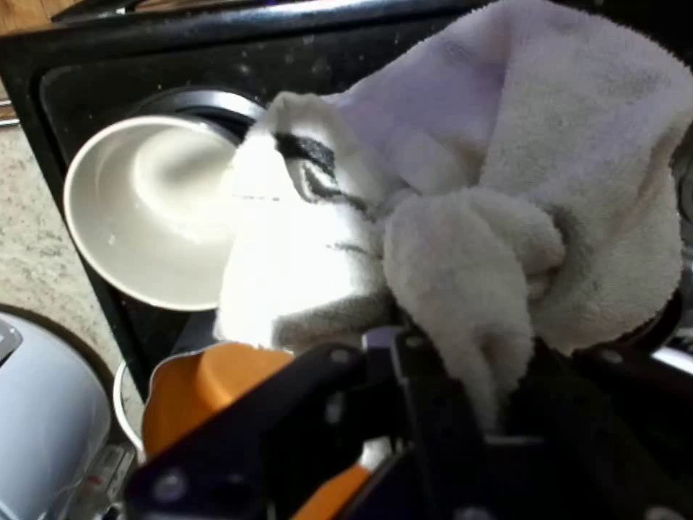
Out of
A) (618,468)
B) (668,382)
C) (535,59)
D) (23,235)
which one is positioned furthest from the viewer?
(23,235)

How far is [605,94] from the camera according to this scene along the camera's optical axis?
0.140 metres

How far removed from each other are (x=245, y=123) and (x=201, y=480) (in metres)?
0.376

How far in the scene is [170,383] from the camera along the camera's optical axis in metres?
0.410

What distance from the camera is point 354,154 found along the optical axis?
0.156 m

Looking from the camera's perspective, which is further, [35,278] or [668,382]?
[35,278]

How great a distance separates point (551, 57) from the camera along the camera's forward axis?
14.5 cm

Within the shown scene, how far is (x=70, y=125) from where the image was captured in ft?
1.435

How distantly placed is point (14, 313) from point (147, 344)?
0.583 ft

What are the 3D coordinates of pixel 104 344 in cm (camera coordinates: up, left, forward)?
(-9.8, 28.0, 61.0)

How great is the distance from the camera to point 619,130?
13.6cm

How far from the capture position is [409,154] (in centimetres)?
15.8

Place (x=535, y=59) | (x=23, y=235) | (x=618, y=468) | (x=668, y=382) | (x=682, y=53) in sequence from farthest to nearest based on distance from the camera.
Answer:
1. (x=23, y=235)
2. (x=682, y=53)
3. (x=535, y=59)
4. (x=668, y=382)
5. (x=618, y=468)

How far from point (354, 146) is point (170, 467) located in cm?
10.2

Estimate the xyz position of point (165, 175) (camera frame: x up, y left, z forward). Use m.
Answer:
(0.070, 0.151, 0.440)

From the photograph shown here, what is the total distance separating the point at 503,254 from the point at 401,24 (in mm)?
311

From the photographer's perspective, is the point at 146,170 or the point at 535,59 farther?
the point at 146,170

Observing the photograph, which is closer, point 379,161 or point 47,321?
point 379,161

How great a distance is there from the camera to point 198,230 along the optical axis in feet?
1.515

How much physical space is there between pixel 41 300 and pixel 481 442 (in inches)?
24.16

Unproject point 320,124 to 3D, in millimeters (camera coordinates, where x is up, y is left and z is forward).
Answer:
(40, 8, 155)

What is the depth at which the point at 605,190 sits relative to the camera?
0.134 meters

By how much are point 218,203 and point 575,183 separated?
362 mm
